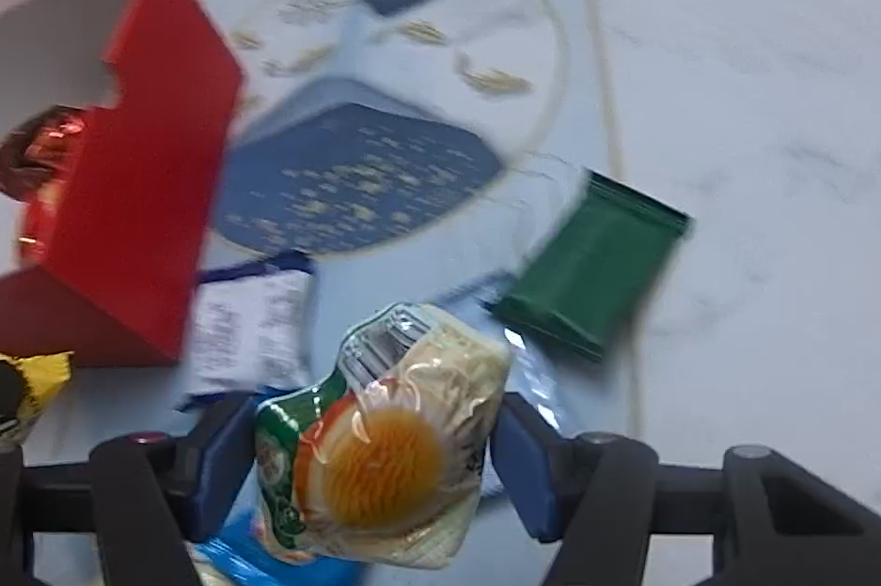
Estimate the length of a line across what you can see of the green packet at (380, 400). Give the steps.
Physical size ~ 5.2 cm
Edges: (344, 558), (403, 303)
Size in pixels = sqrt((403 - 344)**2 + (558 - 303)**2) = 262 px
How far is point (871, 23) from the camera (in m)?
0.298
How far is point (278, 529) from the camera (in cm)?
12.6
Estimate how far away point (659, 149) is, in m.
0.308
